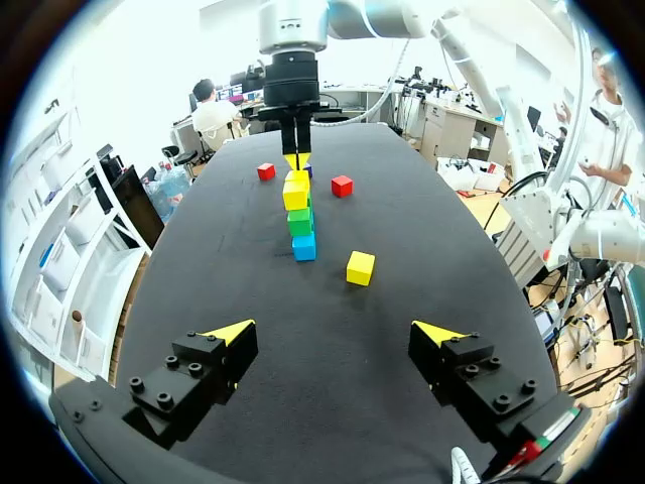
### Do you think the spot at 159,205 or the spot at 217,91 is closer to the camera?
The spot at 159,205 is closer to the camera.

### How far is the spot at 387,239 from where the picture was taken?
13.4 inches, roughly.

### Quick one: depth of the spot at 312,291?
Roughly 11.0 inches from the viewpoint.

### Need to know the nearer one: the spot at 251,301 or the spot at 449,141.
Closer: the spot at 251,301

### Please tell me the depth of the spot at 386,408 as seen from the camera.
The depth is 6.9 inches.

